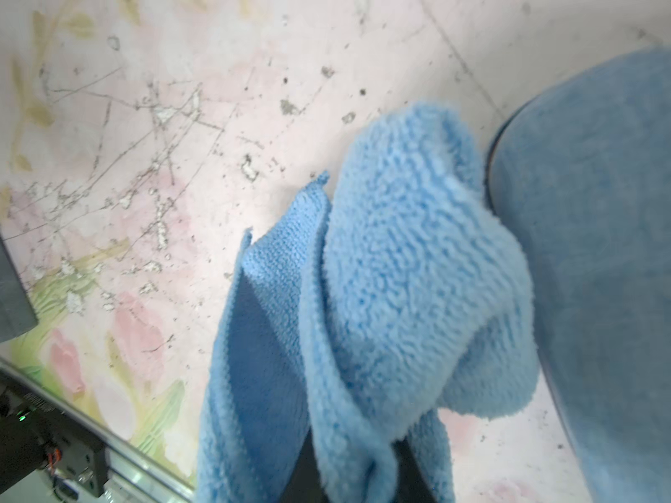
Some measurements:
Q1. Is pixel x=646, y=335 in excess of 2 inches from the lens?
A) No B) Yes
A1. B

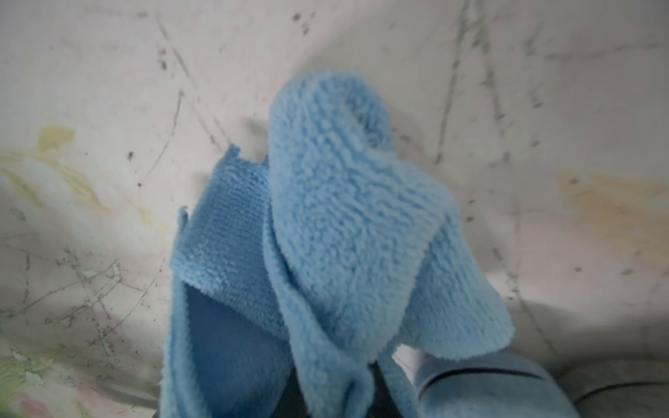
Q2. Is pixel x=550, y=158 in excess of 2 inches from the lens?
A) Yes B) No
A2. A

